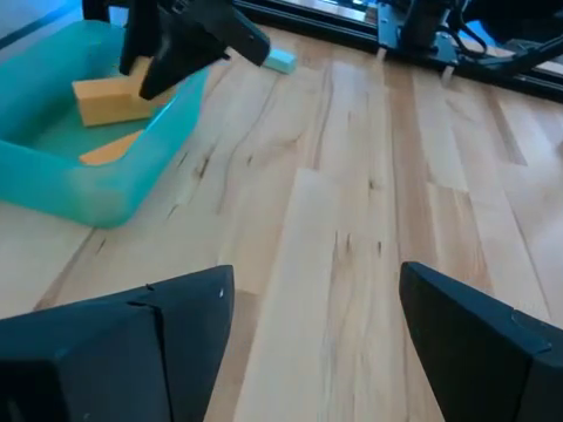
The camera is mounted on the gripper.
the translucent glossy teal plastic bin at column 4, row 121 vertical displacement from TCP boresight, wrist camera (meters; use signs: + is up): 0.025
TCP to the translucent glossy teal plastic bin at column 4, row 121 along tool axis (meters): 0.192
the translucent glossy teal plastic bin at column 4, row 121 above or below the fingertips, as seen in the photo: above
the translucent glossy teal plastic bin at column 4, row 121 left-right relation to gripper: left
